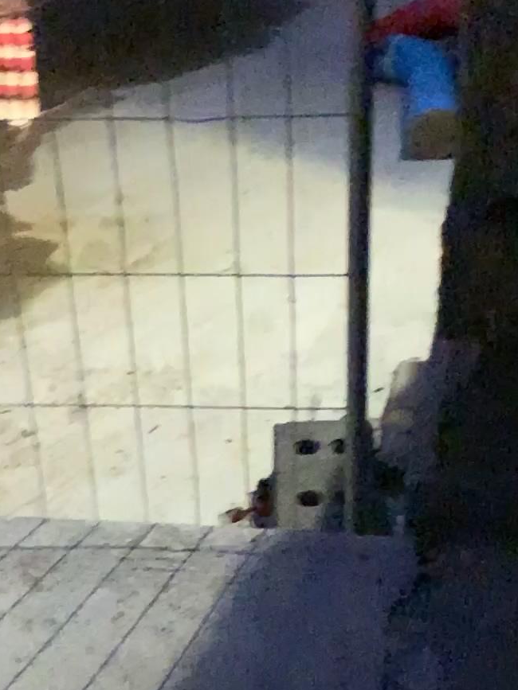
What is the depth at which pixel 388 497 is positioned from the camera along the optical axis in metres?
2.63

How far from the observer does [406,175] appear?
4.48m

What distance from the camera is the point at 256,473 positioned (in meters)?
2.99

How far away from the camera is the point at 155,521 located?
286cm

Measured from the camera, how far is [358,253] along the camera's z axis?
2.54 m

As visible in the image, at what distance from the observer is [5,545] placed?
2.36 m

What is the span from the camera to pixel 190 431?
306 cm

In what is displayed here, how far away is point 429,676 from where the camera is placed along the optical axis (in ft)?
6.61
